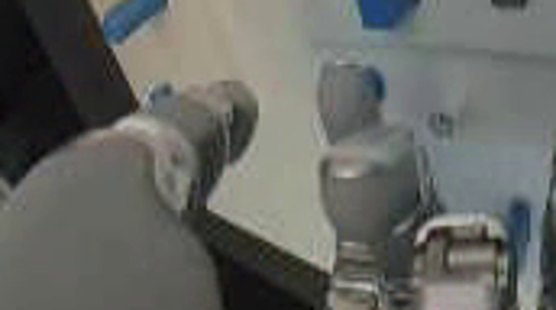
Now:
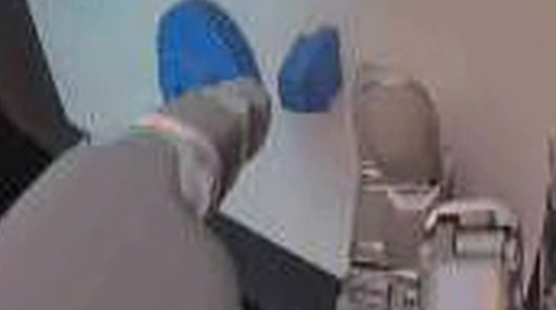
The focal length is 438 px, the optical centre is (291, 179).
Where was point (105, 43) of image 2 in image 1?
[268, 178]
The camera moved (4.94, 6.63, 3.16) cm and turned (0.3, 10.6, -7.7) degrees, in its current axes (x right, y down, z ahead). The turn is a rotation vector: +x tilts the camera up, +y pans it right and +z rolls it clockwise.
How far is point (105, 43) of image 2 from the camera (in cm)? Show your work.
Match in image 1: (268, 178)
Lens distortion: too large to triangulate
Estimated depth ≈ 26.5 cm
